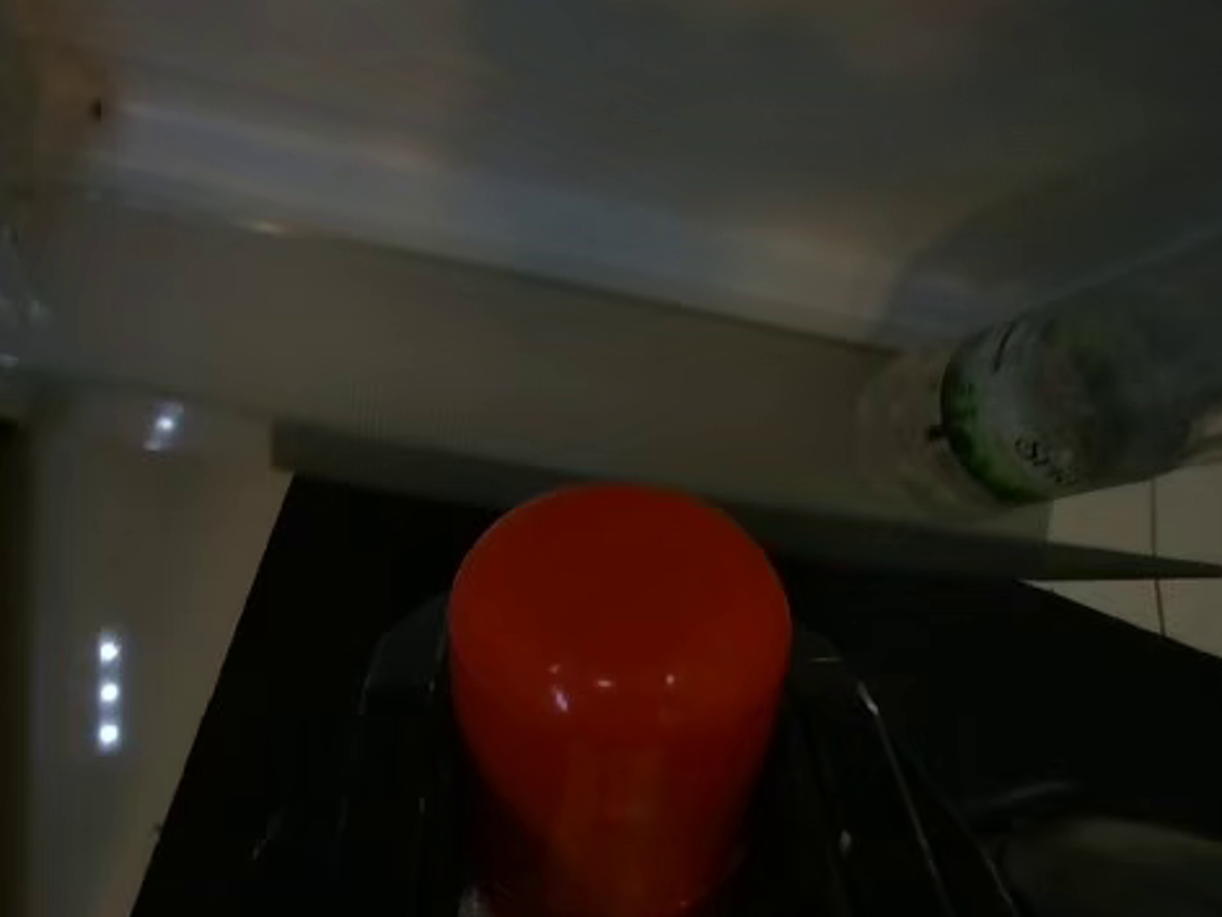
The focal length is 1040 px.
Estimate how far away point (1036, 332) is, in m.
0.33
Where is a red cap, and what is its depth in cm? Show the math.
Location: (622, 622)
Edges: (453, 703), (759, 757)
Apparent size = sqrt((759 - 453)^2 + (757 - 703)^2) = 311 px
Real size ≈ 2.2 cm
Depth = focal length * real size / apparent size = 1040 * 2.2 / 311 = 7.4 cm
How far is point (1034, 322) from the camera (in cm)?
33.9
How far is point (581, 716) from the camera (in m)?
0.07
